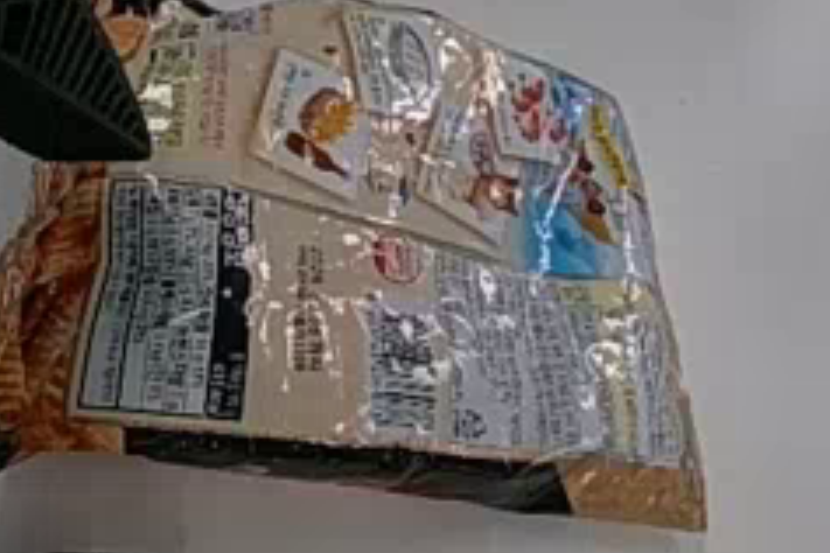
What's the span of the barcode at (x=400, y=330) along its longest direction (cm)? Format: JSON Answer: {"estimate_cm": 3.1}
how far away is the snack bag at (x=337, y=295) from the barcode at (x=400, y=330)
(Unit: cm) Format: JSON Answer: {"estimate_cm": 1.9}
